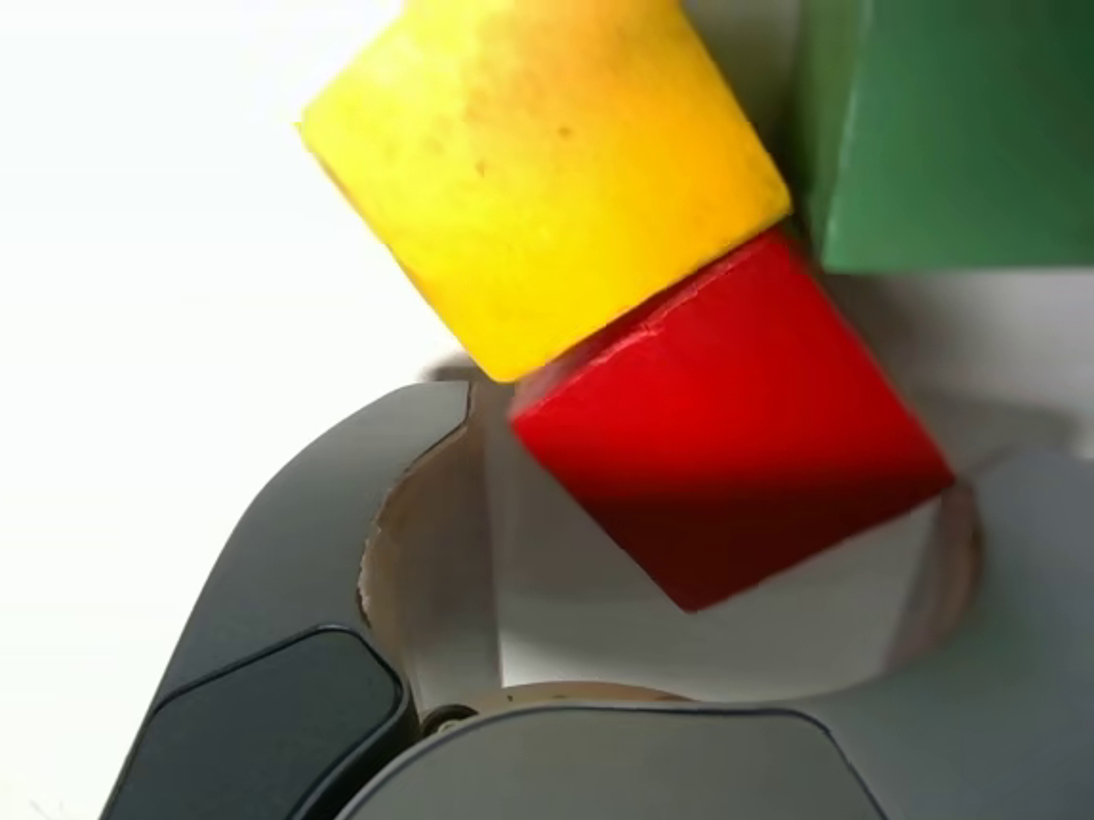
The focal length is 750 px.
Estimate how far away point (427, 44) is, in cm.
7.9
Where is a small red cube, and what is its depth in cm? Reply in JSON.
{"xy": [721, 445], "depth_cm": 9.8}
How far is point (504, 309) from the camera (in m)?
0.092
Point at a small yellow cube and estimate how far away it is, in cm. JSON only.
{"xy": [546, 168], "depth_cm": 8.4}
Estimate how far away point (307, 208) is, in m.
0.130
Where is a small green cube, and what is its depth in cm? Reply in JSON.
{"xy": [953, 130], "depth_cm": 7.0}
